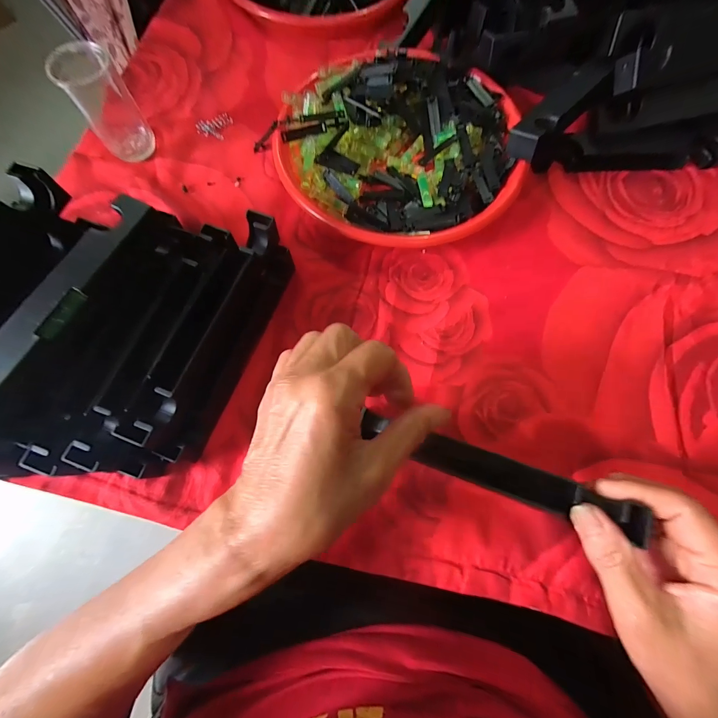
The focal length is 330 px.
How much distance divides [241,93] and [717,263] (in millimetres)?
538

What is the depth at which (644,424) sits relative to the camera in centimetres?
28.5

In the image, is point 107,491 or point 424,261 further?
point 424,261

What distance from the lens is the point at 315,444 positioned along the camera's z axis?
0.506 ft

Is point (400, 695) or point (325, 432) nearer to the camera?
point (325, 432)

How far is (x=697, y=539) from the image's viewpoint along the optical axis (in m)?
0.182

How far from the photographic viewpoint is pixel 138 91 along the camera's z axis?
395 mm

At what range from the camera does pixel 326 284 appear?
32.3 cm

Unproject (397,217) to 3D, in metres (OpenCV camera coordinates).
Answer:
(0.038, -0.142, 0.335)

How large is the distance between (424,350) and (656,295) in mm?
227

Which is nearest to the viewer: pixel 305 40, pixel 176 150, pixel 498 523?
pixel 498 523

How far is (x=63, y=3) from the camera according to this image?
55.1cm

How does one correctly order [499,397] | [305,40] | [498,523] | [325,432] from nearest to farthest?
[325,432] → [498,523] → [499,397] → [305,40]

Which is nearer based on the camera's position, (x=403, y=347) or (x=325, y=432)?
(x=325, y=432)

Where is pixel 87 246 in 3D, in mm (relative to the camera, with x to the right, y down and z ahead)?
(-192, -80, 237)

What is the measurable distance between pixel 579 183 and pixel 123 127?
1.626 feet

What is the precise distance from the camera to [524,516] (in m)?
0.262

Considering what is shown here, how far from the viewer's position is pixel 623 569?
18.9 centimetres

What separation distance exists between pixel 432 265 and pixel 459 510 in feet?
0.728

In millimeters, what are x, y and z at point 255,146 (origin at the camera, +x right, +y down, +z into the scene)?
(-114, -234, 368)

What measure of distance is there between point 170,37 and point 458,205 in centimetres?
41.9

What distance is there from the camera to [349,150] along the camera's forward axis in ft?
1.155

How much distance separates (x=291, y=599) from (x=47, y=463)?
34.8 cm
